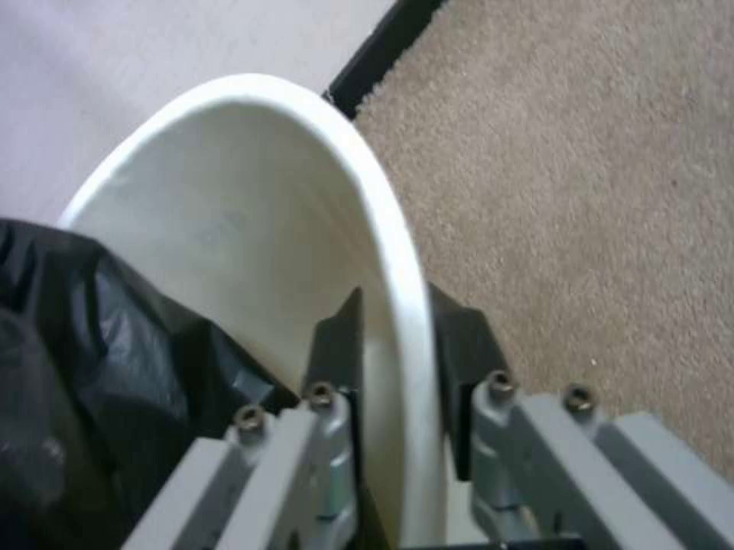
What is the depth value of the spot at pixel column 588, row 189? Use millimetres.

approximately 366 millimeters

What is the depth value of the spot at pixel column 215, row 28? Use millimetres.

approximately 395 millimeters

What is the depth value of the spot at pixel column 374, row 106? Use millimetres.

approximately 521 millimeters

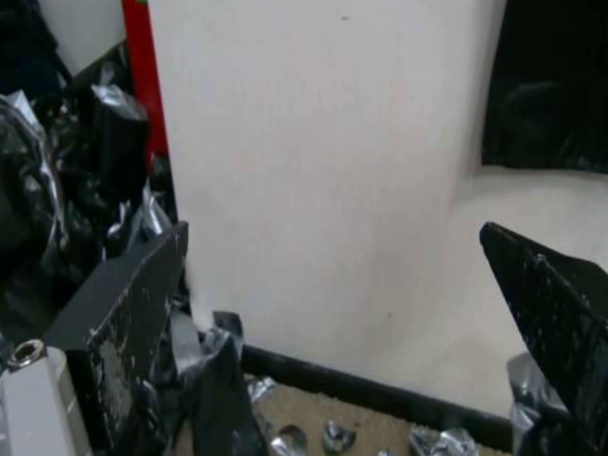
What is the depth value of the spot at pixel column 171, row 441? Use millimetres.

approximately 522 millimeters

What is the depth value of the spot at pixel column 159, row 22? Use millimetres.

approximately 480 millimeters

What is the depth value of the spot at pixel column 465, row 308? Use millimetres.

approximately 509 millimeters

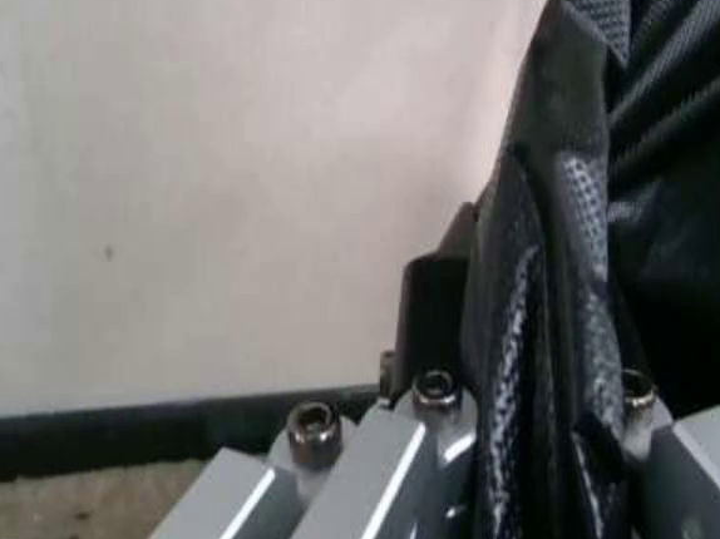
What is the depth value of the spot at pixel column 621, row 413? Use millimetres.

approximately 91 millimeters

What is the depth value of the spot at pixel column 469, row 158? Use millimetres.

approximately 428 millimeters

What is the depth value of the spot at pixel column 405, row 227? Use millimetres.

approximately 452 millimeters

